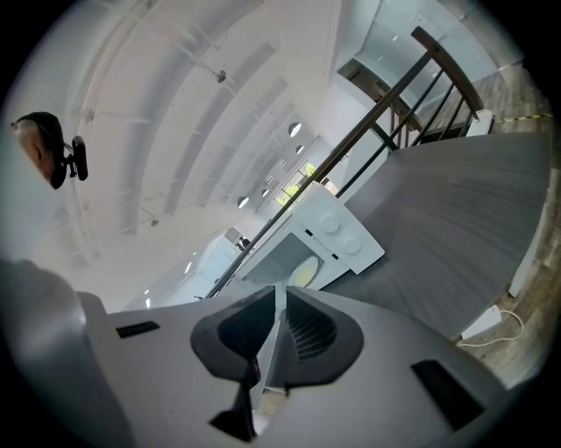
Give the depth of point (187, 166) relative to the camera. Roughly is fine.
127 in

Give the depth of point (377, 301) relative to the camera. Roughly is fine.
9 in

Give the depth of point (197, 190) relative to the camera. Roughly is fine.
170 in

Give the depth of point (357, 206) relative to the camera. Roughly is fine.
26 in

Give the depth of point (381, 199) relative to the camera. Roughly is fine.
20 in

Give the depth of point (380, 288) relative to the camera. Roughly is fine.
10 in

